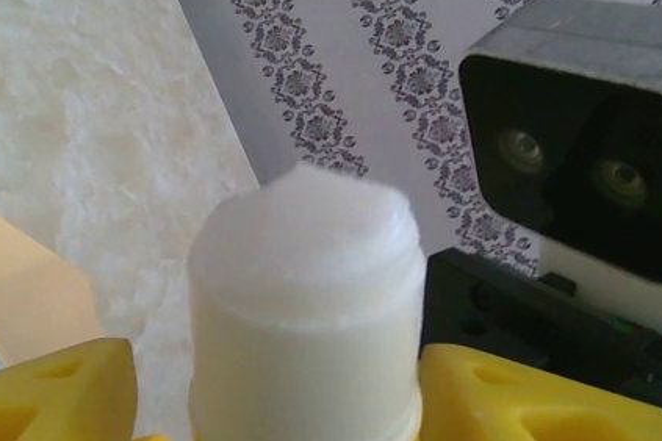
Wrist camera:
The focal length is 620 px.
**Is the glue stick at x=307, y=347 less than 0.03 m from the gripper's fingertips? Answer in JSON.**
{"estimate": false}

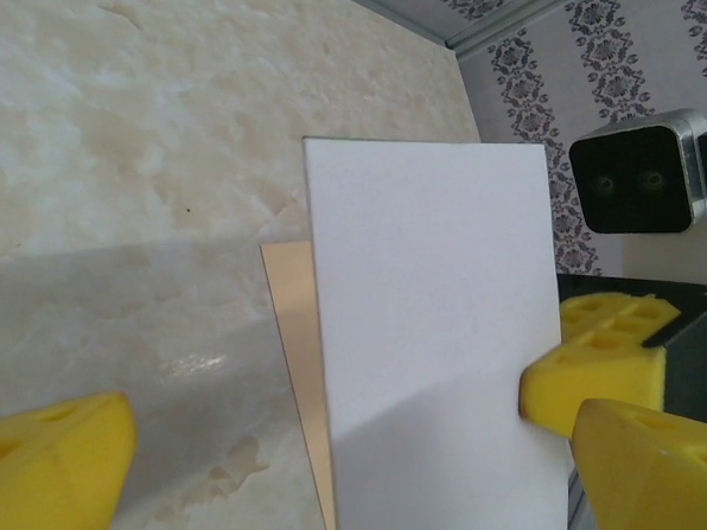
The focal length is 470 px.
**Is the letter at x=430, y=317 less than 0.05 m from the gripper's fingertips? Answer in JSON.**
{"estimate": true}

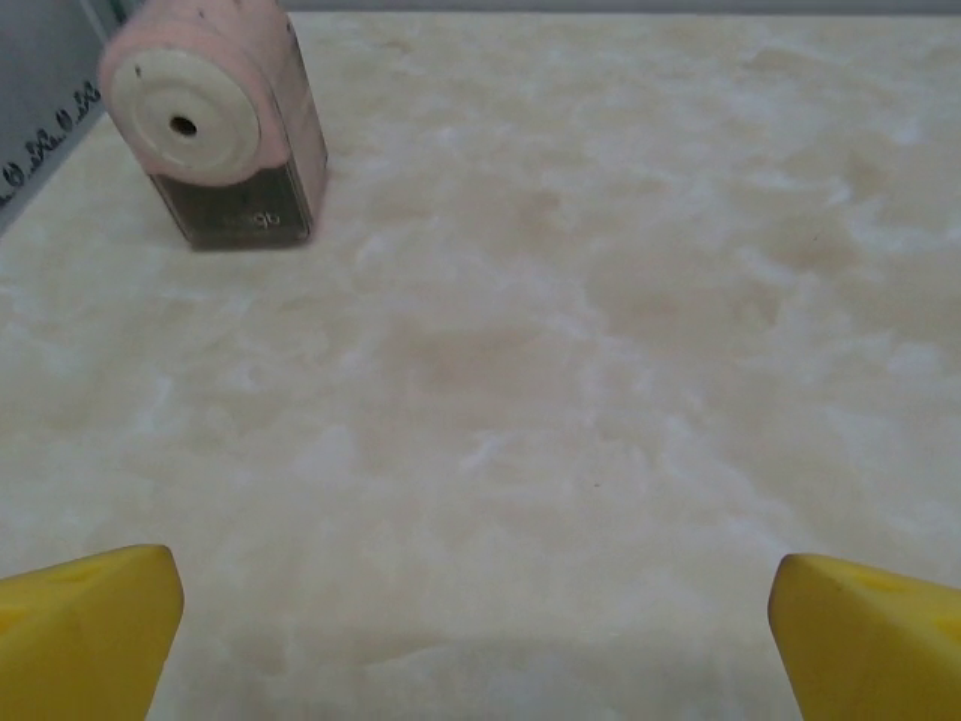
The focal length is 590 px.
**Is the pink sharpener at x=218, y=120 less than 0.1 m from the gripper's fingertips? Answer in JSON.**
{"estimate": false}

